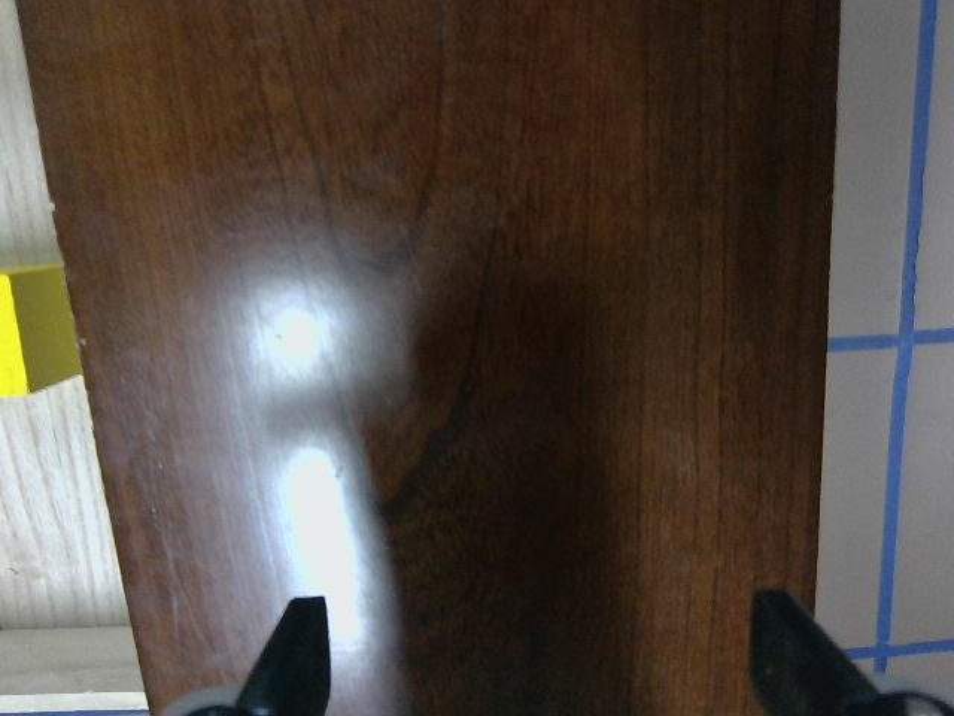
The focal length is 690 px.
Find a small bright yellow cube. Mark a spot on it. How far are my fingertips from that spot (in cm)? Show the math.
Where the fingertips would meet: at (534, 608), depth ≈ 16.0 cm
Small bright yellow cube: at (38, 334), depth ≈ 28.3 cm
Forward = object depth - fingertip depth = 28.3 - 16.0 = 12.3 cm
Right of the fingertips ≈ -19.4 cm
Down from the fingertips ≈ -6.8 cm
Distance = √(forward² + right² + down²) = √(12.3² + (-19.4)² + (-6.8)²) = 24.0 cm
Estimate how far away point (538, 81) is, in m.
0.22
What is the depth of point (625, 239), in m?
0.23
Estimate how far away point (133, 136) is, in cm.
22.1
